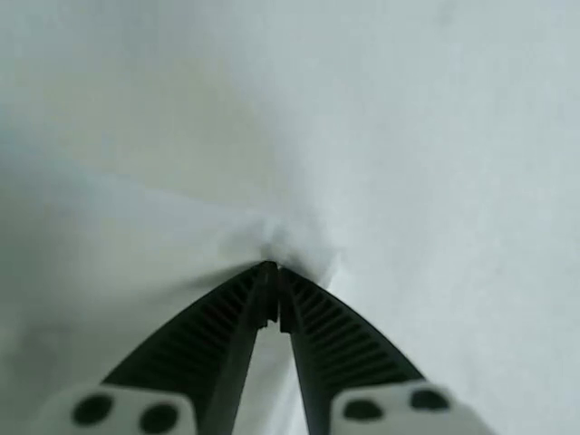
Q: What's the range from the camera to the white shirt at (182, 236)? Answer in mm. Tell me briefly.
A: Looking through the camera, the white shirt at (182, 236) is about 132 mm away.
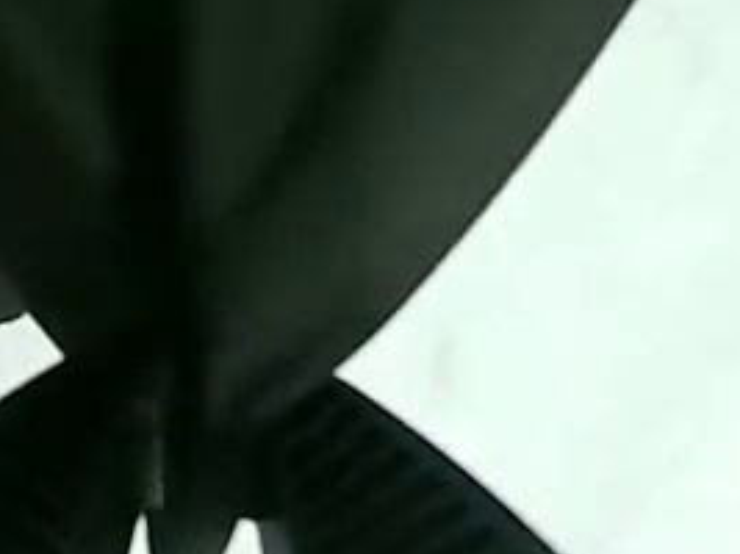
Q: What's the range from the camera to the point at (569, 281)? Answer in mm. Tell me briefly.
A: Looking through the camera, the point at (569, 281) is about 190 mm away.
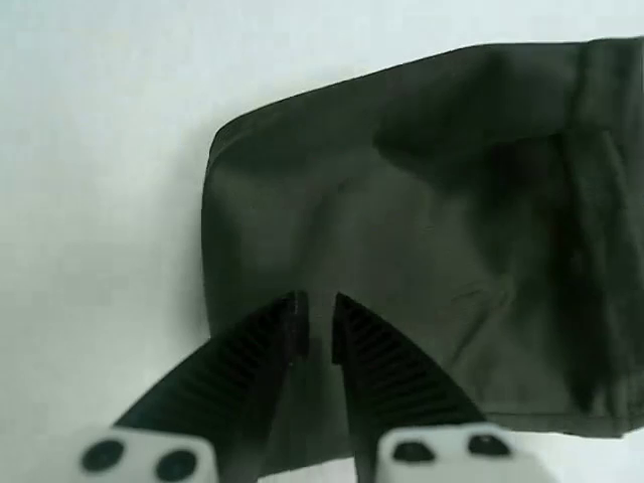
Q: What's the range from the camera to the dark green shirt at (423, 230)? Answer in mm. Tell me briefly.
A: Looking through the camera, the dark green shirt at (423, 230) is about 205 mm away.
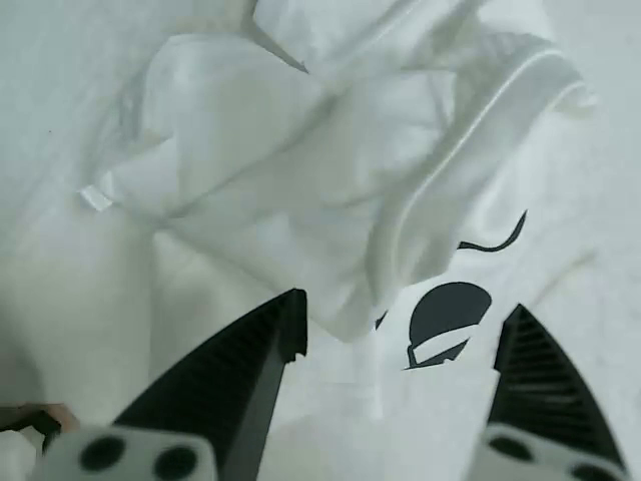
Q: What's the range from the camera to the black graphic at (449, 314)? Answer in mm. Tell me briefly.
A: Looking through the camera, the black graphic at (449, 314) is about 211 mm away.
